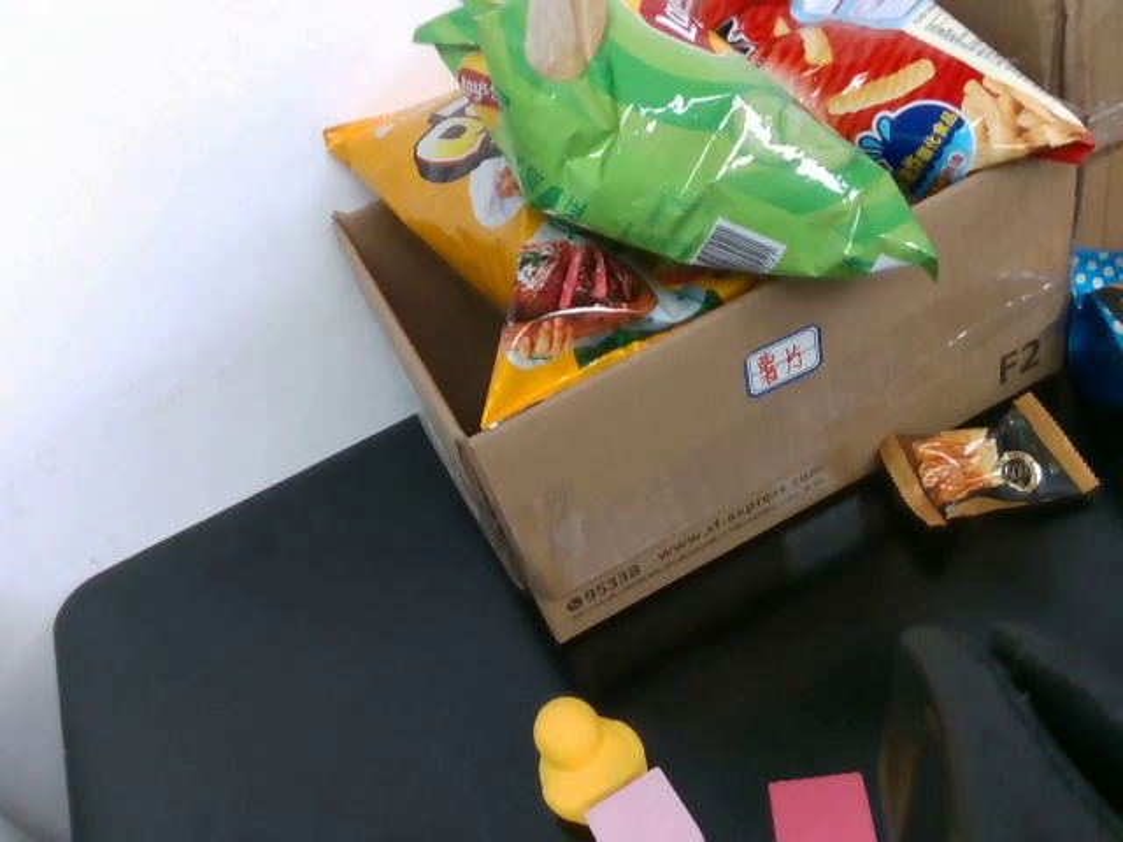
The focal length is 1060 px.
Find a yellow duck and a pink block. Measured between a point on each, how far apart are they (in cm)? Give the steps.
Yellow duck: pixel (590, 753), depth ≈ 44.6 cm
Pink block: pixel (813, 807), depth ≈ 42.7 cm
Difference in the image plane ≈ 9.0 cm
Depth difference = 44.6 - 42.7 = 1.9 cm
Straight-line distance = sqrt(difference in the image plane^2 + depth difference^2) = sqrt(9.0^2 + 1.9^2) = 9.2 cm
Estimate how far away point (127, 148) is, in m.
0.516
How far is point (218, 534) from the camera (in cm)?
64.4
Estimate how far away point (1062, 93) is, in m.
0.492
